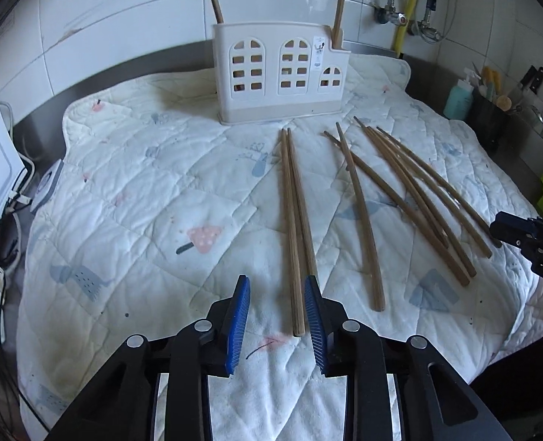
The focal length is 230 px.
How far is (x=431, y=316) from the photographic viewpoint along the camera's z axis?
126 mm

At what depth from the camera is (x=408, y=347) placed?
60 millimetres

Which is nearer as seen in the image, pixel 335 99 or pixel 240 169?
pixel 240 169

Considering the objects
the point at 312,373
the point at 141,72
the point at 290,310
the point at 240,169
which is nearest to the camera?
the point at 312,373

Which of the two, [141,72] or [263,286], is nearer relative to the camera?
[263,286]

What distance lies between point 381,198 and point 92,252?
271mm

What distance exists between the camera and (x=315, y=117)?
1.007ft

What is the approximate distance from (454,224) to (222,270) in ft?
0.740

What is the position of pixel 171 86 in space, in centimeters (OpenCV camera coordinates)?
(-17.5, -23.3, 32.1)

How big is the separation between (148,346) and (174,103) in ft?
1.321

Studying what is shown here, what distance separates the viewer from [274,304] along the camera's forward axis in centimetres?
13.8

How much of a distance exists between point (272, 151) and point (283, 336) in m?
0.188

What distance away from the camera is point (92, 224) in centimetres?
17.6

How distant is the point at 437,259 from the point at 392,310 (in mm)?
69

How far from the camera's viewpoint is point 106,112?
0.976 ft

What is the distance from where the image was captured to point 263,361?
0.375 ft

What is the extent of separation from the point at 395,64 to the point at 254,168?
0.484 m

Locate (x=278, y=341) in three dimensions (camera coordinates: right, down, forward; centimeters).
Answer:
(0.4, 7.2, 12.3)

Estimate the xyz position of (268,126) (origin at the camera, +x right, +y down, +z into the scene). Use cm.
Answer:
(-0.4, -12.3, 28.2)

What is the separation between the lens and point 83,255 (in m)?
0.152

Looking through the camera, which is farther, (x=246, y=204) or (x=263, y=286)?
(x=246, y=204)

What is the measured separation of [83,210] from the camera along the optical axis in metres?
0.188

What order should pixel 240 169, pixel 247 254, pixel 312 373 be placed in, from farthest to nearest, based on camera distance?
pixel 240 169
pixel 247 254
pixel 312 373
